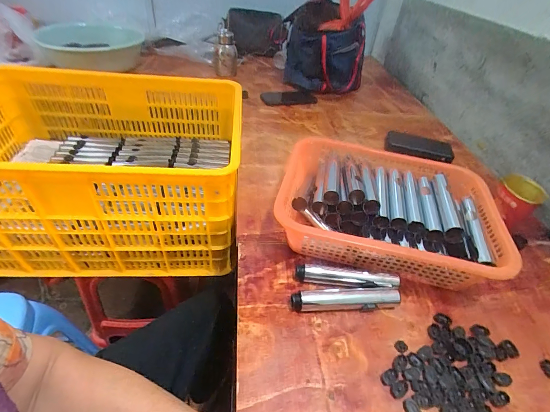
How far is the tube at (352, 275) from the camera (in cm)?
45.2
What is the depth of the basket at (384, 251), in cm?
51.7
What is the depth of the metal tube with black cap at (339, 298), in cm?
42.9
